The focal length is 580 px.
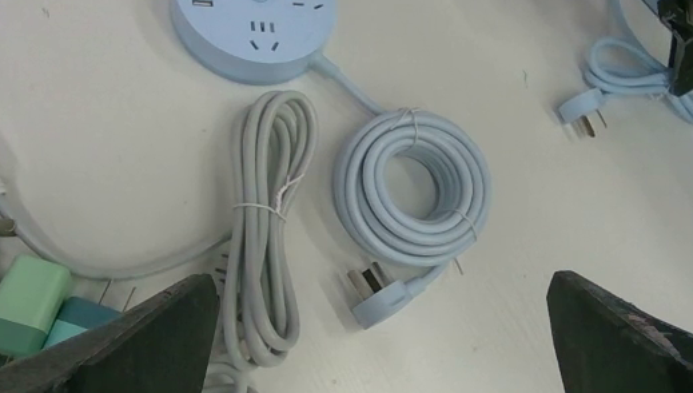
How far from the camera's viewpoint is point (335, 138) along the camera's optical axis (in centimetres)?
40.7

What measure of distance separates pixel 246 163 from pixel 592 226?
0.281 m

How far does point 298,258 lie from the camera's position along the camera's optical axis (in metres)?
0.371

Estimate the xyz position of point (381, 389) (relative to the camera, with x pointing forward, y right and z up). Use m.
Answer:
(0.360, 0.022, -0.121)

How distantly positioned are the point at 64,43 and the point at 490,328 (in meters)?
0.333

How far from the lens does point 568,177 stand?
0.463m

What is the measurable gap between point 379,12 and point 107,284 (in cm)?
28.0

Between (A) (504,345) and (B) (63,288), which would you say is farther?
(A) (504,345)

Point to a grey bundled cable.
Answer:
(269,221)

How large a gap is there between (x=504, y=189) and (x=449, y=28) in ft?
0.465

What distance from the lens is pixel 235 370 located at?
0.311 meters

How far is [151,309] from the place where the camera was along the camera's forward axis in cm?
11.5

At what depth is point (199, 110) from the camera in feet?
1.257

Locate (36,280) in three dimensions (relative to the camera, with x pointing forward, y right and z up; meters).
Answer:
(0.287, -0.148, -0.040)

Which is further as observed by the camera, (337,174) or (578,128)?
(578,128)

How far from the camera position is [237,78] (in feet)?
1.286

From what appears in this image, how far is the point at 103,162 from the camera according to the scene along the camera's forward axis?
1.161 feet

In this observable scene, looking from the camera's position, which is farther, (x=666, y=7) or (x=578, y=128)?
(x=578, y=128)
